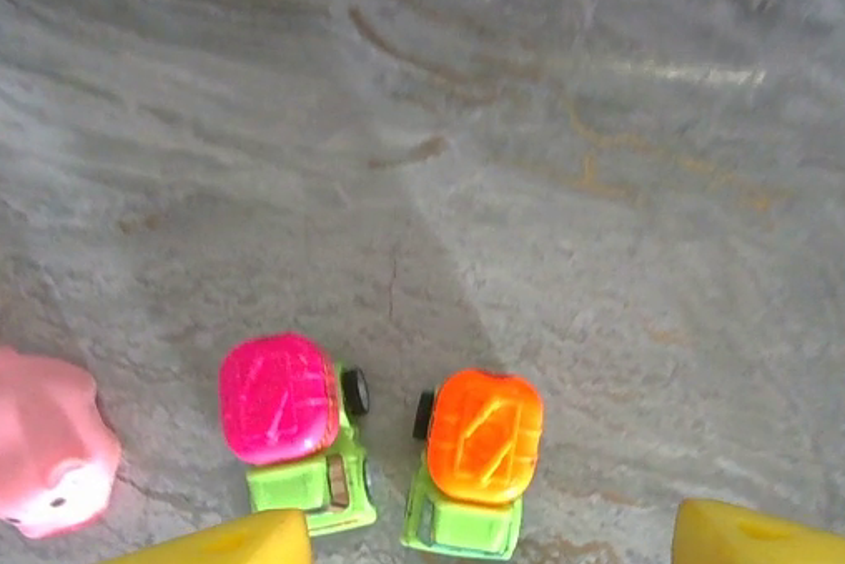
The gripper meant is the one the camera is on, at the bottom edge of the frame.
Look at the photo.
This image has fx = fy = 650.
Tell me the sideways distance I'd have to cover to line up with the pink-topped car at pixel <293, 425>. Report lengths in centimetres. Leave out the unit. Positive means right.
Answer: -4.4
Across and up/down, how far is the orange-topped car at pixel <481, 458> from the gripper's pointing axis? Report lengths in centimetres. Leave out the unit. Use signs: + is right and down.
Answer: (-0.2, 2.3)
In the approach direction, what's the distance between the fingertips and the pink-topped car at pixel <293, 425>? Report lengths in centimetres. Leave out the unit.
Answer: 5.0
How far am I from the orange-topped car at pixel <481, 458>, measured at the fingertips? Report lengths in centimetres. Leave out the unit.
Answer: 5.0
